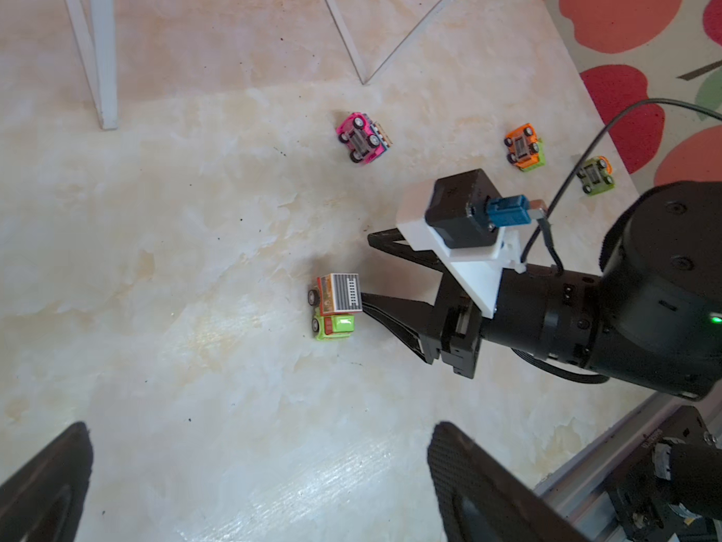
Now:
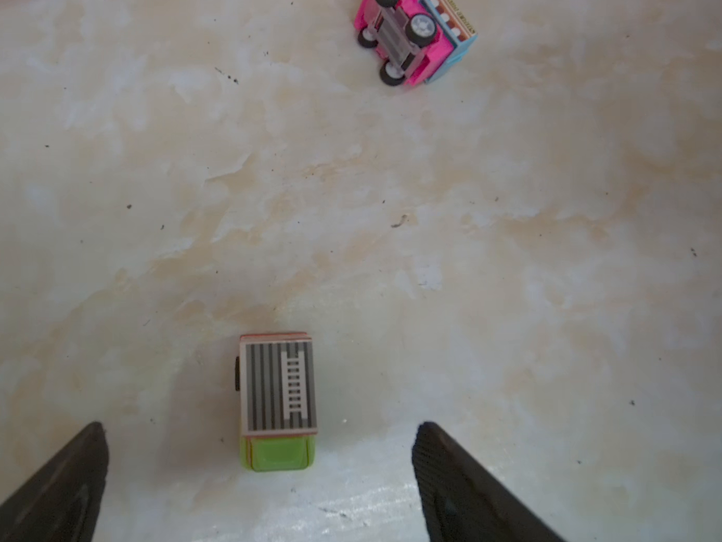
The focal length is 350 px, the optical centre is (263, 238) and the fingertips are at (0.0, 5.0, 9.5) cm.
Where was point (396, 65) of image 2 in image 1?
[358, 153]
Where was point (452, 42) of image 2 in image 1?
[384, 147]
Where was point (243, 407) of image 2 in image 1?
[333, 300]
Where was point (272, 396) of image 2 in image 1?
[344, 296]
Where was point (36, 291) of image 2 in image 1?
[198, 267]
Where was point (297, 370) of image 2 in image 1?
[353, 286]
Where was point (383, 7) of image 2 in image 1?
[355, 128]
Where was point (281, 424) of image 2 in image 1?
[348, 307]
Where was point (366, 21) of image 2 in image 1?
[344, 131]
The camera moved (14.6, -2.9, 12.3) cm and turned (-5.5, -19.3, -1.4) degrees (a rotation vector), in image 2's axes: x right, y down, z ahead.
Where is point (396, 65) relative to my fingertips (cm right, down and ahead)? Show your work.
Same point in image 1: (358, 153)
Lens distortion: small
Without the rotation = (358, 153) rotated by (5.5, 19.3, 1.4) degrees = (513, 102)
Shift in x = 513 - 396 = 117 px
Pixels from centre = 513 - 263 = 250 px
Depth = (focal length * move right - pixels from centre * move ahead) / shift = (350 * 14.6 - 250 * 12.3) / 117 = (5110 - 3075) / 117 = 2035 / 117 = 17.4 cm
Right of the camera: about 6.6 cm
Down from the camera: about -8.1 cm
From the fingertips = (right, down, depth) - fingertips = (6.6, -8.1, 17.4) - (0.0, 5.0, 9.5) = (6.6, -13.1, 7.9) cm
Between the fingers? no
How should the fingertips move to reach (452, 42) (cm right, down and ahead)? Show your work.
Same point in image 1: (384, 147)
Lens distortion: small
Without the rotation = (384, 147) rotated by (5.5, 19.3, 1.4) degrees = (551, 92)
Shift in x = 551 - 452 = 99 px
Pixels from centre = 551 - 263 = 288 px
Depth = (focal length * move right - pixels from centre * move ahead) / shift = (350 * 14.6 - 288 * 12.3) / 99 = (5110 - 3542.4) / 99 = 1567.6 / 99 = 15.8 cm
Right of the camera: about 8.5 cm
Down from the camera: about -8.2 cm
From the fingertips = (right, down, depth) - fingertips = (8.5, -8.2, 15.8) - (0.0, 5.0, 9.5) = (8.5, -13.2, 6.3) cm
Between the fingers? no
